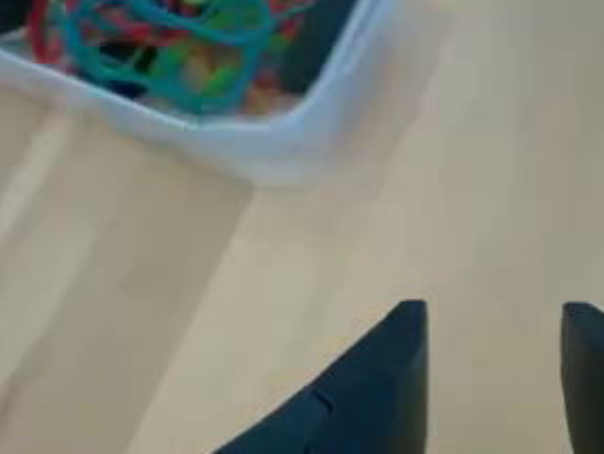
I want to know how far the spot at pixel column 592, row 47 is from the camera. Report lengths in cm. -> 28.9 centimetres.
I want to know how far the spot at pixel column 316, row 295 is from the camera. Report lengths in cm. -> 27.3 centimetres.
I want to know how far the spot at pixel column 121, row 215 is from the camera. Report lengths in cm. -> 29.1 centimetres.
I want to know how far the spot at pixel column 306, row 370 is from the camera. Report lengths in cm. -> 26.6 centimetres.
